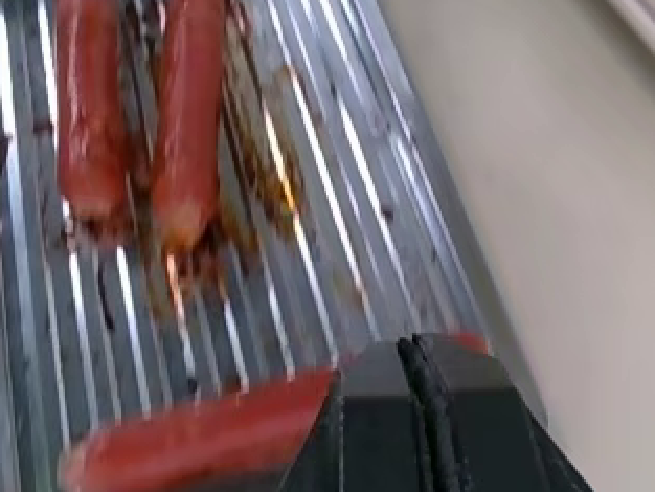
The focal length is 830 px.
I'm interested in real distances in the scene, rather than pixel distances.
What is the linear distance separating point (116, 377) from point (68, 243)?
0.045 meters

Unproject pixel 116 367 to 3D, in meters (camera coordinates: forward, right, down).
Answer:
(0.216, -0.055, 0.032)

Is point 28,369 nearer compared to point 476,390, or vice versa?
point 476,390

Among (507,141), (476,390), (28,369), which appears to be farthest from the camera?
(507,141)

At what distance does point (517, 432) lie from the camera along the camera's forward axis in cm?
7.1

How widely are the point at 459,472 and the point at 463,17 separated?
0.284m

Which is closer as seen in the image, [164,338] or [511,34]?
[164,338]

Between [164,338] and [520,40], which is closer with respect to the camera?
[164,338]

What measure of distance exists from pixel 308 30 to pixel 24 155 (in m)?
0.106

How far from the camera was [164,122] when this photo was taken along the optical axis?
252mm

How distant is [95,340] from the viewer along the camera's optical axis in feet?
0.723

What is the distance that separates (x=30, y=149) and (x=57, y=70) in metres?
0.027

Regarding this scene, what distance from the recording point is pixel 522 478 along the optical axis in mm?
66

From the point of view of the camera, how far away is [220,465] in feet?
0.632

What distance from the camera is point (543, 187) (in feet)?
0.930

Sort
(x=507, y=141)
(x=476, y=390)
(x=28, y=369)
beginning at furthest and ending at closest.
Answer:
1. (x=507, y=141)
2. (x=28, y=369)
3. (x=476, y=390)

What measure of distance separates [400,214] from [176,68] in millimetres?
83

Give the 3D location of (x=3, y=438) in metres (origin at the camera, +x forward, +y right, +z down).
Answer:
(0.197, -0.077, 0.046)

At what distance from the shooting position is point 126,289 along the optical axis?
0.231 meters

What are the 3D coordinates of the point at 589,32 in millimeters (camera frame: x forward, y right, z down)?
(329, 105, -85)

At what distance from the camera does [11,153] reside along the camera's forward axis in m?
0.251

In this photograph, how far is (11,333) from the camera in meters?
0.217
